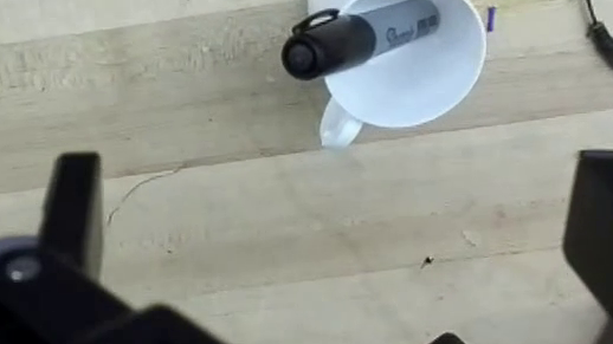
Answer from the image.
(1) Which is farther out, the spot at (65, 163) or the spot at (260, 190)?
Options: the spot at (65, 163) | the spot at (260, 190)
Solution: the spot at (260, 190)
(2) i need the depth for the spot at (71, 188)
Options: 39 centimeters | 27 centimeters | 13 centimeters | 19 centimeters
Solution: 13 centimeters
(3) Pick the nearer of the spot at (424, 119) and the spot at (553, 2).
Options: the spot at (424, 119) | the spot at (553, 2)
Solution: the spot at (424, 119)
(4) For this image, determine the depth of the spot at (115, 79).
Options: 12 centimeters | 23 centimeters | 47 centimeters | 6 centimeters
Solution: 47 centimeters
(5) The spot at (43, 189) is how far from the camera?
Options: 50 centimeters | 154 centimeters | 106 centimeters | 73 centimeters
Solution: 50 centimeters
